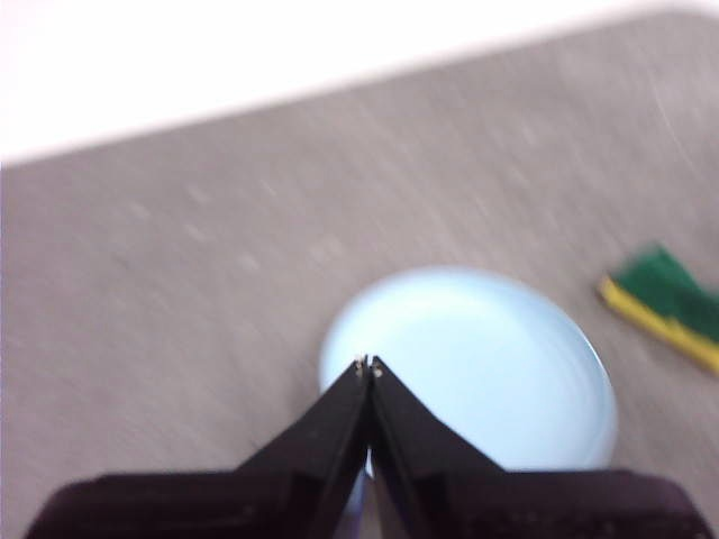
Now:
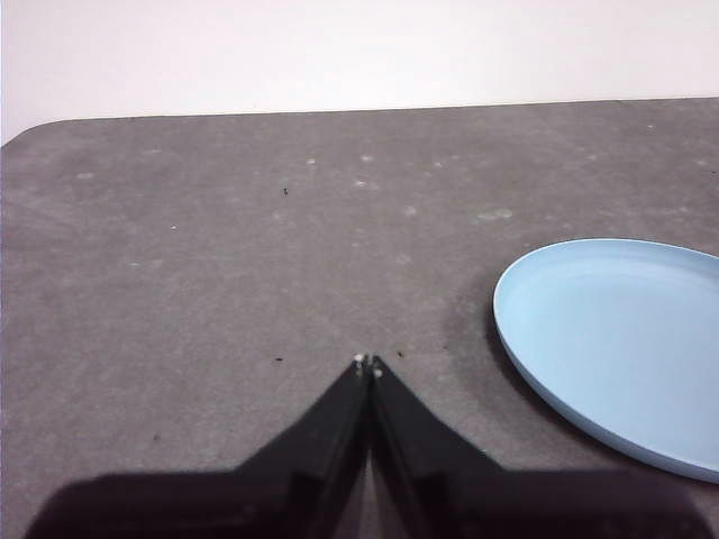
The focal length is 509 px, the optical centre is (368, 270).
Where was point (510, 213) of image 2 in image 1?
[339, 244]
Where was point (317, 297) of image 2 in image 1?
[168, 393]
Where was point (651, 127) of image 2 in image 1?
[461, 101]
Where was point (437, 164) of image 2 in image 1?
[269, 188]
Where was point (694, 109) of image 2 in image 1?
[500, 68]
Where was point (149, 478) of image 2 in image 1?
on the gripper
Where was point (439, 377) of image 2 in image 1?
hidden
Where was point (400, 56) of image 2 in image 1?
[212, 60]
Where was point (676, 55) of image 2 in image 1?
[478, 15]
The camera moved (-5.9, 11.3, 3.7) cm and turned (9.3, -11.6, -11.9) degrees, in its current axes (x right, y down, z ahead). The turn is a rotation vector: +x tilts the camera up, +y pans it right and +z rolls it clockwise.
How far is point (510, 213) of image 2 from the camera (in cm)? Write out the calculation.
In image 1: (339, 244)
Lens distortion: small
Without the rotation = (339, 244) rotated by (-9.3, 11.6, 11.9) degrees = (440, 332)
Shift in y = 332 − 213 = 119 px
Pixels from centre = 332 − 270 = 62 px
Depth = (focal length × move down − pixels from centre × move ahead) ÷ shift = (509 × 11.3 − 62 × 3.7) ÷ 119 = (5751.7 − 229.4) ÷ 119 = 5522.3 ÷ 119 = 46.4 cm
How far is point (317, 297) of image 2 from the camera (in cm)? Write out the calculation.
In image 1: (168, 393)
Lens distortion: small
Without the rotation = (168, 393) rotated by (-9.3, 11.6, 11.9) degrees = (244, 440)
Shift in y = 440 − 297 = 143 px
Pixels from centre = 440 − 270 = 170 px
Depth = (focal length × move down − pixels from centre × move ahead) ÷ shift = (509 × 11.3 − 170 × 3.7) ÷ 143 = (5751.7 − 629) ÷ 143 = 5122.7 ÷ 143 = 35.8 cm
